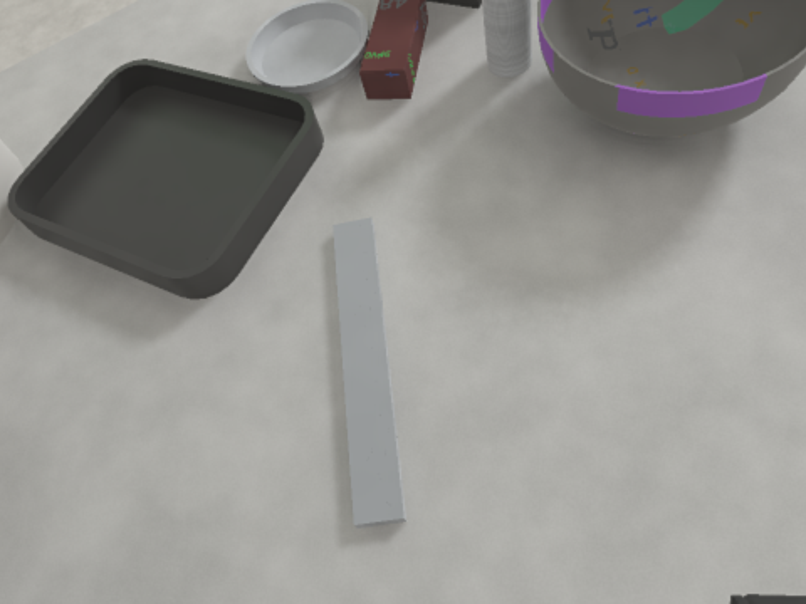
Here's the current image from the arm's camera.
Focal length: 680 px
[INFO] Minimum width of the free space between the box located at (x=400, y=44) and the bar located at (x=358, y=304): 8.7 centimetres
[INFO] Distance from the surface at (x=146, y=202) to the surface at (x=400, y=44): 16.9 centimetres
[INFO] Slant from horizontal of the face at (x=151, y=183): 0°
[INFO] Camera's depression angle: 58°
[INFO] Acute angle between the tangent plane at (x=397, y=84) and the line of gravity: 0°
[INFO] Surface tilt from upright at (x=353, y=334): 90°
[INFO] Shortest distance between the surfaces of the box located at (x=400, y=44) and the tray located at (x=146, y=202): 3.2 centimetres
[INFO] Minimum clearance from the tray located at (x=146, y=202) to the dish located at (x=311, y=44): 0.9 centimetres
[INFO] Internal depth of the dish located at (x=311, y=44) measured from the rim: 0.9 centimetres
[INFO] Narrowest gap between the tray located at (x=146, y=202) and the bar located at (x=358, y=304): 3.6 centimetres
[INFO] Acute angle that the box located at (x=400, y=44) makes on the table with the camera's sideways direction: 80°
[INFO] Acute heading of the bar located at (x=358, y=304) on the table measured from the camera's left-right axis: 84°
